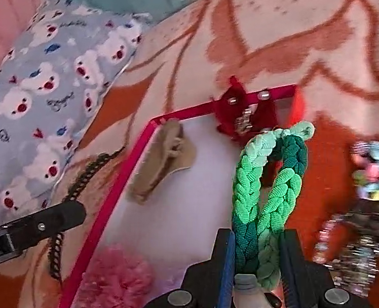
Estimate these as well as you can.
[request] I need the actual distance from the bear-print pillow near (33, 118) to pixel (77, 106), not the on-screen one. Report lengths in centimetres. Digits only.
[reply] 9.1
[request] I need the actual distance from pixel (73, 149) to pixel (138, 122), not the on-screen one. Report lengths in centimetres. Digits only.
[reply] 18.1
[request] I need the actual distance from pixel (167, 61) to pixel (209, 208), not the on-screen one. Report lengths in centimetres. Digits only.
[reply] 33.9
[request] I need the actual distance from pixel (85, 134) to pixel (256, 286), not the on-screen one. Report lengths in centimetres. Digits only.
[reply] 55.5
[request] Compute the depth of pixel (73, 149) in camera coordinates. Report lengths in centimetres. Digits only.
[reply] 59.0
[request] From the camera's point of view, which is nearer: pixel (209, 208) or the bear-print pillow near (33, 118)?
[reply] pixel (209, 208)
